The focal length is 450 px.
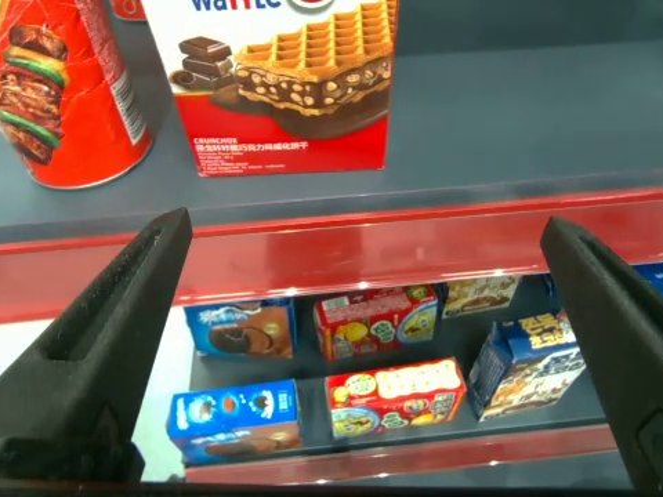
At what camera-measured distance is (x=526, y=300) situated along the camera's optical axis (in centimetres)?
64.9

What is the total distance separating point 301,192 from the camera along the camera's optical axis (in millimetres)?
228

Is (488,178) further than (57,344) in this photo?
Yes

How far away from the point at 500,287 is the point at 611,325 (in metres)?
0.54

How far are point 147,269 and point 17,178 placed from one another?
0.20 m

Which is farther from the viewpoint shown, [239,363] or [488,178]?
[239,363]

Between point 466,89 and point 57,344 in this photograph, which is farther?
point 466,89

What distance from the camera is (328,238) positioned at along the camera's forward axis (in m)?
0.22

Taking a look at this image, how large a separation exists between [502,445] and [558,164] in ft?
1.40

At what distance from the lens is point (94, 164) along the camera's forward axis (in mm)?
232

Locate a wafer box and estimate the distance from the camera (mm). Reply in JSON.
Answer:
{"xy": [289, 83], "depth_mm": 199}

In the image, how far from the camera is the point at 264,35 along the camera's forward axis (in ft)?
0.60

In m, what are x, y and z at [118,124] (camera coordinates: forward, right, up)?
(0.231, -0.109, 0.063)

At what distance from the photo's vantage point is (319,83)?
0.656 feet

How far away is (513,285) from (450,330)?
0.339 ft

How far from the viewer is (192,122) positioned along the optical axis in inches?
8.45

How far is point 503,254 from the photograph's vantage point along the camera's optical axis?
23.4 centimetres

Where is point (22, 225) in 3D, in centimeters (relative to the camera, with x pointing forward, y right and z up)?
(22.3, -15.3, 1.1)
